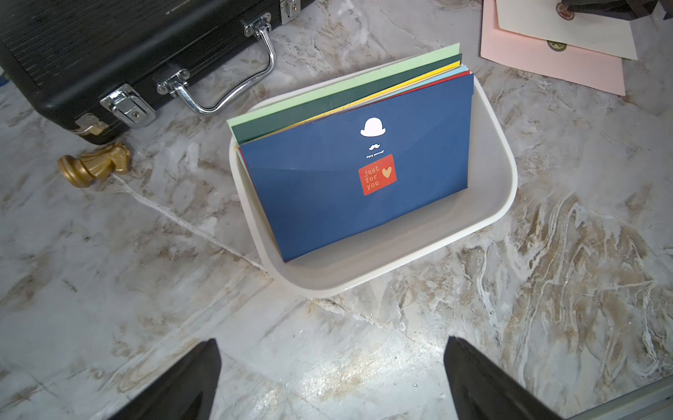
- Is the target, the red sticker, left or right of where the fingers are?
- Right.
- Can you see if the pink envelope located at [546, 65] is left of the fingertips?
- No.
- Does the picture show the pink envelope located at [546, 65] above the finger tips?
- Yes.
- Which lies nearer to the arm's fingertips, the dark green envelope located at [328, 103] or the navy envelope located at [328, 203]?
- The navy envelope.
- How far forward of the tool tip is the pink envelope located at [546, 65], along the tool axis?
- 0.317 m.
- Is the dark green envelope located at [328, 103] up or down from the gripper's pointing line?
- Up.
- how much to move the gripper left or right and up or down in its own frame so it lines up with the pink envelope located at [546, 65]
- 0.296 m right, 0.117 m up.
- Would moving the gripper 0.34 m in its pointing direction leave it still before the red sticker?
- No.
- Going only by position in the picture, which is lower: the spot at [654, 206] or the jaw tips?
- The jaw tips.
